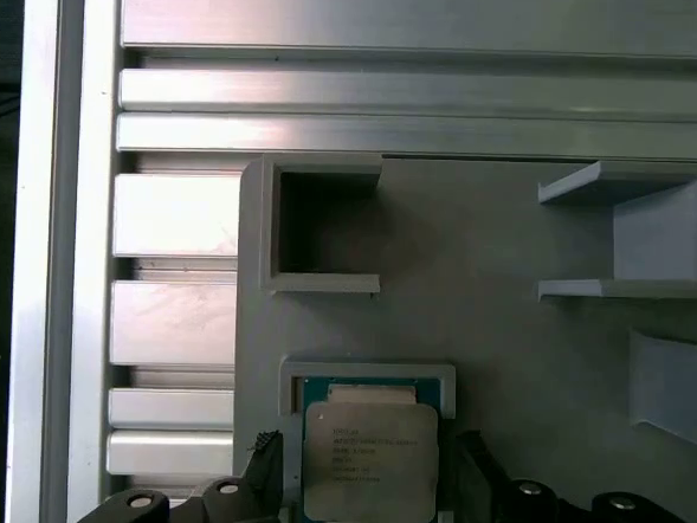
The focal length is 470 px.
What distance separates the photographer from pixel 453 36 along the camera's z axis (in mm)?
178

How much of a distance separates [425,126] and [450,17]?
0.043m

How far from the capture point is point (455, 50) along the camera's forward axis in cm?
17.8

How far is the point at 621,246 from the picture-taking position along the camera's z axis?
0.166 m

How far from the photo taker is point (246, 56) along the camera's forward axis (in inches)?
7.09

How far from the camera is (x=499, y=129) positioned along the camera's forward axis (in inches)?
6.98

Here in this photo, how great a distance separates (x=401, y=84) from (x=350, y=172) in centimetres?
6.5

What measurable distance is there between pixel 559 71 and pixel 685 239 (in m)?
0.082

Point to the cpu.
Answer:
[372, 453]

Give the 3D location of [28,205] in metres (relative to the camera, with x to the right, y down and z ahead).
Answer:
(-0.119, -0.021, 0.171)

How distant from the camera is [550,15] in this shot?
0.588ft

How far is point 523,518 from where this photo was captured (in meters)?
0.101

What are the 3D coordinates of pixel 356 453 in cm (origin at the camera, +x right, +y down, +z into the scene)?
(0.3, 6.1, 14.9)

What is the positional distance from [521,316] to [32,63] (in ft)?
0.668

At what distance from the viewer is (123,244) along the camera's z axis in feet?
0.564
